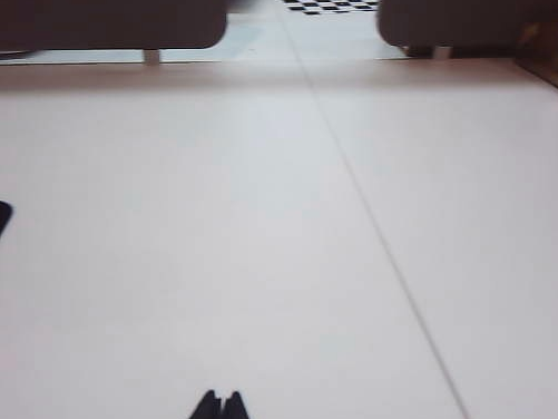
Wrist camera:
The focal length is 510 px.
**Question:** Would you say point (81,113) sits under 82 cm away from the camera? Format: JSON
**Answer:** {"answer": true}

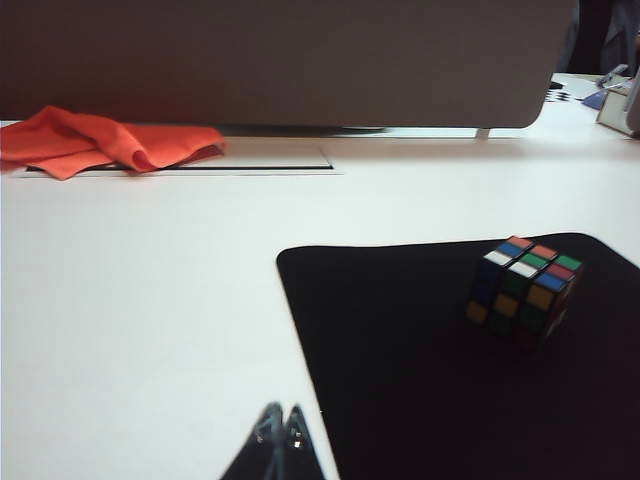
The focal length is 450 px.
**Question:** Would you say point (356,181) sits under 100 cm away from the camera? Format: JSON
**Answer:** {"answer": true}

